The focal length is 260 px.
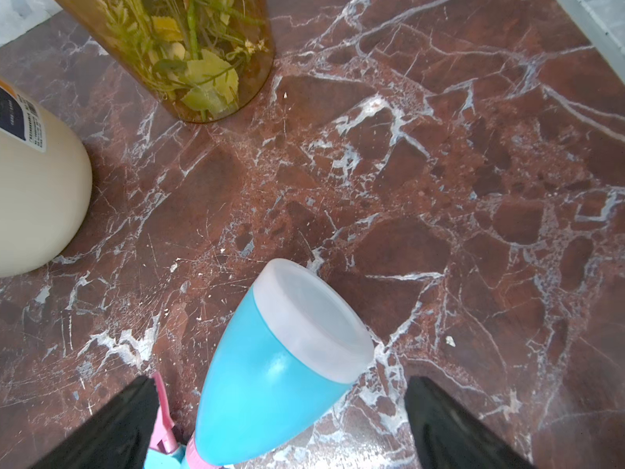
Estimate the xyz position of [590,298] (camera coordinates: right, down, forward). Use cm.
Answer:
(19.5, 4.3, 21.4)

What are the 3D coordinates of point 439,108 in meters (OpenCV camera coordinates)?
(0.111, -0.105, 0.253)

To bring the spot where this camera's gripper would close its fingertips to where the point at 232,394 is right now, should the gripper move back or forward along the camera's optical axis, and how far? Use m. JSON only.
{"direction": "forward", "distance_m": 0.053}

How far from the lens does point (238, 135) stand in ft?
0.872

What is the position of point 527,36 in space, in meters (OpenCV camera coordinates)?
(0.186, -0.162, 0.259)

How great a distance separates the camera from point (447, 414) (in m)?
0.079

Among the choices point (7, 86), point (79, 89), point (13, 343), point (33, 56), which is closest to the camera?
point (7, 86)

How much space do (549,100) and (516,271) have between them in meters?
0.138

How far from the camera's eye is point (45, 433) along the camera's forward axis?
0.724 ft

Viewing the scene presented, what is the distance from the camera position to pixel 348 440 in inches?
8.06

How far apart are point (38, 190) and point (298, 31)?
288 mm

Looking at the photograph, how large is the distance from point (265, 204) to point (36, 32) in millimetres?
432

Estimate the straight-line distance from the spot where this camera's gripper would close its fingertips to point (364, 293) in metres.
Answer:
0.142

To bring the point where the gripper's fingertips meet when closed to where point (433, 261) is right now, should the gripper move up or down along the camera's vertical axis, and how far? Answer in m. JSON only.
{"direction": "up", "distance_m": 0.031}

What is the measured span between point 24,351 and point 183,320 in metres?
0.184

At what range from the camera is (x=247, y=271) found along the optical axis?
0.778ft

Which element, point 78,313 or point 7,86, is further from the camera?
point 78,313

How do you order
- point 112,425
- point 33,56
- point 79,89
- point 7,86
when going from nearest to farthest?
point 112,425
point 7,86
point 79,89
point 33,56

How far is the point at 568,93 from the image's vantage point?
0.246 metres

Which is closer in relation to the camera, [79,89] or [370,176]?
[370,176]

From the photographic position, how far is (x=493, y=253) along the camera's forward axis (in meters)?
0.225

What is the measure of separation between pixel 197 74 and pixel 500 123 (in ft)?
0.862

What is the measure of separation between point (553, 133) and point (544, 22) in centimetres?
9.9

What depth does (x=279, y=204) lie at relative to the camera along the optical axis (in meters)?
0.247

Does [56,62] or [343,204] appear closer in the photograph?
[343,204]

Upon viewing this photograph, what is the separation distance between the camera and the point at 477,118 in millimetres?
248

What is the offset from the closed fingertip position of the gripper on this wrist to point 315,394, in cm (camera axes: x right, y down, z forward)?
(1.2, 2.9, 4.9)
